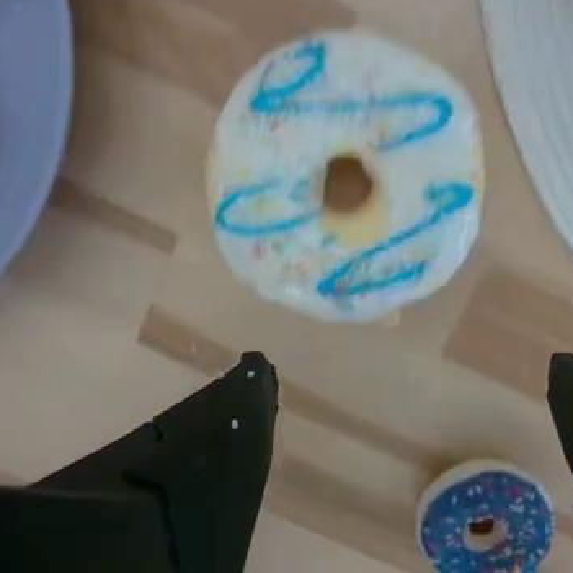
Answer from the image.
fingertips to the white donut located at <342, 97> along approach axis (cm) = 5.4
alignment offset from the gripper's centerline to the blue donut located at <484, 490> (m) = right by 0.032, down by 0.078
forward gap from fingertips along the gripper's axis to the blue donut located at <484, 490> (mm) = 52
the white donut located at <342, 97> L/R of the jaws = left
